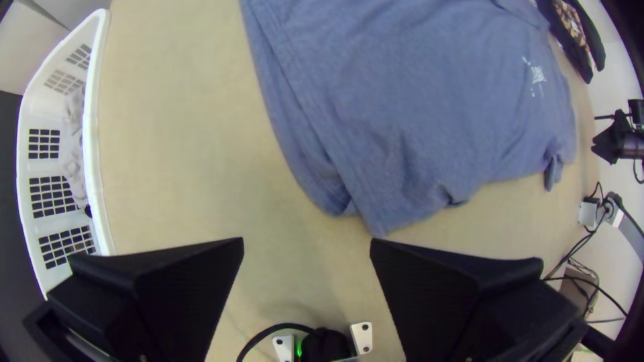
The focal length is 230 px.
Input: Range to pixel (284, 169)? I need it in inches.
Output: about 8.4 in
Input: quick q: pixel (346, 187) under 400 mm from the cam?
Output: yes
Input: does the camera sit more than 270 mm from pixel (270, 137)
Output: no
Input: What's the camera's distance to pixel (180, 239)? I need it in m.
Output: about 0.216 m
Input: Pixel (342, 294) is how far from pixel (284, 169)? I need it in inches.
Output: about 5.6 in
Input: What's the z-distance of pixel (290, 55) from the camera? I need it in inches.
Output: about 8.2 in
